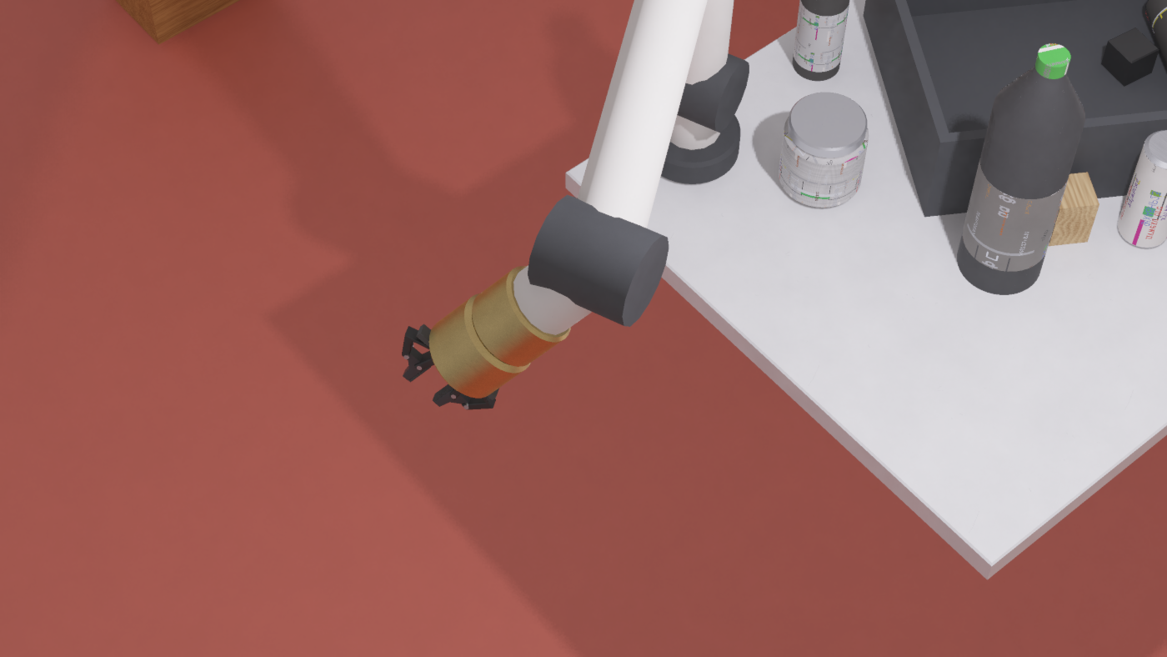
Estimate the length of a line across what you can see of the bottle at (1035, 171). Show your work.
Actual span: about 8.6 cm
Edges: (980, 156), (1067, 181)
Span in pixels = sqrt((1067 - 980)^2 + (181 - 156)^2) = 91 px
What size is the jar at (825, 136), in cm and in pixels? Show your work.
Actual span: about 12.1 cm
Edges: (817, 207), (831, 92)
Span in pixels = sqrt((831 - 817)^2 + (207 - 92)^2) = 116 px
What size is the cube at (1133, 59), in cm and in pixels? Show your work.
Actual span: about 5.8 cm
Edges: (1112, 38), (1148, 74)
Span in pixels = sqrt((1148 - 1112)^2 + (74 - 38)^2) = 51 px
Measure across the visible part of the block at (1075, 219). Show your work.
Actual span: about 7.5 cm
Edges: (1068, 244), (1088, 176)
Span in pixels = sqrt((1088 - 1068)^2 + (244 - 176)^2) = 71 px
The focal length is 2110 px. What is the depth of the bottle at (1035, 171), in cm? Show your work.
Distance = focal length * actual span / span in pixels = 2110 * 8.6 / 91 = 199.4 cm
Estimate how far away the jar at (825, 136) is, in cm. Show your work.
Distance = focal length * actual span / span in pixels = 2110 * 12.1 / 116 = 220.1 cm
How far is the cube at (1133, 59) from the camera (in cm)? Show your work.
Distance = focal length * actual span / span in pixels = 2110 * 5.8 / 51 = 240.0 cm
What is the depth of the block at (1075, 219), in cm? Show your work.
Distance = focal length * actual span / span in pixels = 2110 * 7.5 / 71 = 222.9 cm
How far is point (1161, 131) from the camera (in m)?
2.135
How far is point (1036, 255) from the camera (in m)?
2.137
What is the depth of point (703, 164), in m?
2.238
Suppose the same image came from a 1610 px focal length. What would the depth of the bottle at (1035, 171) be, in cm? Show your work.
Distance = focal length * actual span / span in pixels = 1610 * 8.6 / 91 = 152.2 cm
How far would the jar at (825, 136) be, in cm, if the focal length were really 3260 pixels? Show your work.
Distance = focal length * actual span / span in pixels = 3260 * 12.1 / 116 = 340.1 cm
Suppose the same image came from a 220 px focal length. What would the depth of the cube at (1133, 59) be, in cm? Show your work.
Distance = focal length * actual span / span in pixels = 220 * 5.8 / 51 = 25.0 cm
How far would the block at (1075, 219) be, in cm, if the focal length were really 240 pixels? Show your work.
Distance = focal length * actual span / span in pixels = 240 * 7.5 / 71 = 25.4 cm
